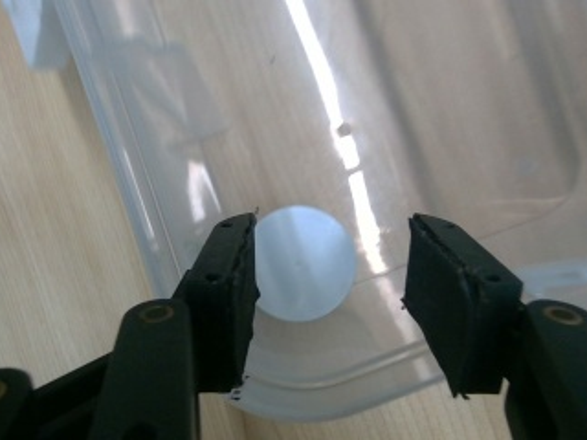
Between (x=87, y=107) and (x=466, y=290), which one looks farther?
(x=87, y=107)

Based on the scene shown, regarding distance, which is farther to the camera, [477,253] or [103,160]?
[103,160]

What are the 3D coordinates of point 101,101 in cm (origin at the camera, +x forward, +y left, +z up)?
(19.3, 9.2, 5.7)

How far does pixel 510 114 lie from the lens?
0.642 ft

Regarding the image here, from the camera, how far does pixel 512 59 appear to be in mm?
196

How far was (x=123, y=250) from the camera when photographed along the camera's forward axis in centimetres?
19.3

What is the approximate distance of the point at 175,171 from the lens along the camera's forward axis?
0.634 ft

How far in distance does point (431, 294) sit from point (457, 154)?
0.422 feet

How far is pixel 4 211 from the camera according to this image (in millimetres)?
193

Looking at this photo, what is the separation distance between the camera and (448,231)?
0.300 ft

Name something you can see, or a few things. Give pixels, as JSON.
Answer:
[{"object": "pale disc", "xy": [305, 263]}]

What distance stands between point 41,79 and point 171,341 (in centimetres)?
18.7

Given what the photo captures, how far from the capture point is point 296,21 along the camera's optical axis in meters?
0.194

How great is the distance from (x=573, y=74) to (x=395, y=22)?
3.67 inches

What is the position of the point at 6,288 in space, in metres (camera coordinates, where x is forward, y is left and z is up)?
(0.193, 0.138, -0.033)

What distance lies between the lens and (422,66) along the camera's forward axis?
19.5 centimetres

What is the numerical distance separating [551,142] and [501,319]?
0.541ft
